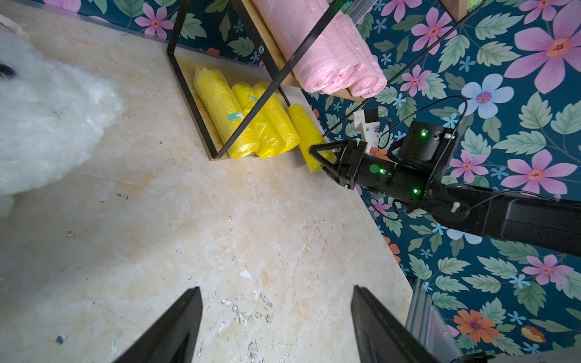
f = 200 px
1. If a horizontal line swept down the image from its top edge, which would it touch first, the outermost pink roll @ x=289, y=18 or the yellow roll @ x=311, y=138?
The outermost pink roll.
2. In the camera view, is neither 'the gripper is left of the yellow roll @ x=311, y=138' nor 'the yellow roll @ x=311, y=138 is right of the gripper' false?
Yes.
